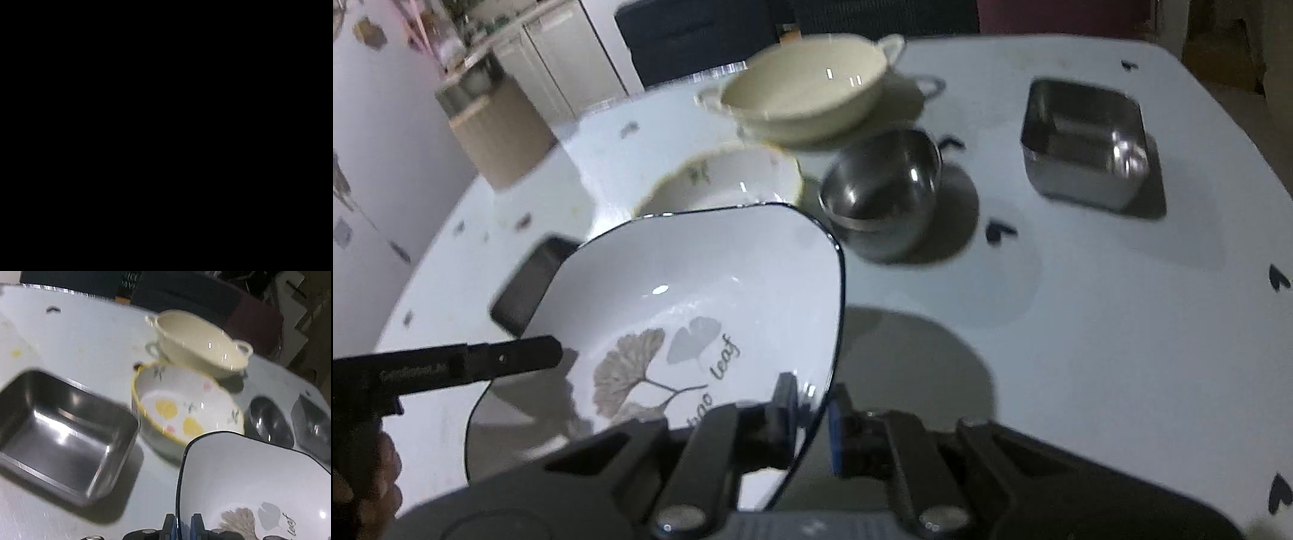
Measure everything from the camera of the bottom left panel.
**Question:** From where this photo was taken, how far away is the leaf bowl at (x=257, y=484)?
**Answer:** Roughly 214 millimetres.

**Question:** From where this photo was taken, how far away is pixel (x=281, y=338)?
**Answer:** Roughly 2160 millimetres.

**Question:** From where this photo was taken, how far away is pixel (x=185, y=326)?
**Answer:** Roughly 503 millimetres.

